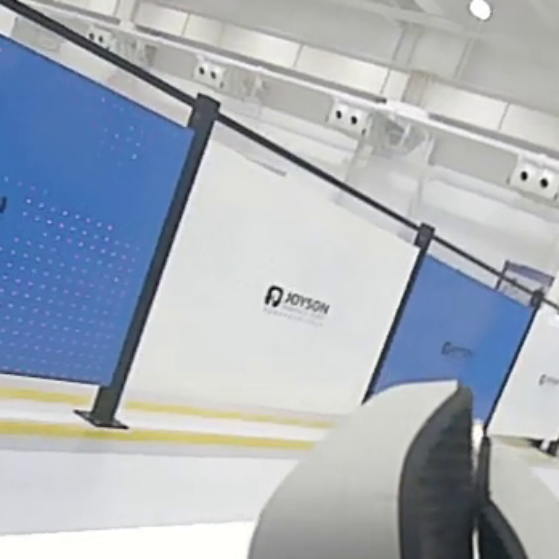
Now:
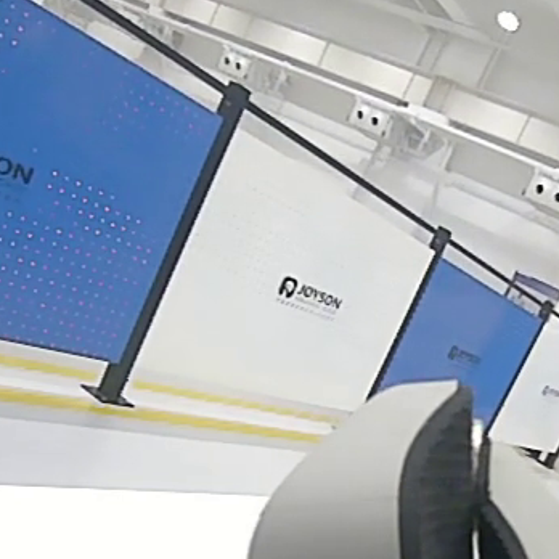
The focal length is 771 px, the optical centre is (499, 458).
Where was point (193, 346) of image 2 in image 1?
[183, 361]
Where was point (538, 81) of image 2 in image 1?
[515, 67]
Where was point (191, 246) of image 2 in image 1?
[173, 263]
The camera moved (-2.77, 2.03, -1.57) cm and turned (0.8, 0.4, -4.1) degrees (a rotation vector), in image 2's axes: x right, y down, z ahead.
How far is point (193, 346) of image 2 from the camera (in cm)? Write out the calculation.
Same point in image 1: (183, 361)
Lens distortion: small
Without the rotation = (183, 361) rotated by (-0.8, -0.4, 4.1) degrees = (185, 349)
Shift in x = 185 - 193 = -8 px, too small to triangulate
Depth by eye ≈ 293.9 cm
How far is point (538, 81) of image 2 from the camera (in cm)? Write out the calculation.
Same point in image 1: (515, 67)
Lens distortion: too large to triangulate
Depth by eye ≈ 757.5 cm
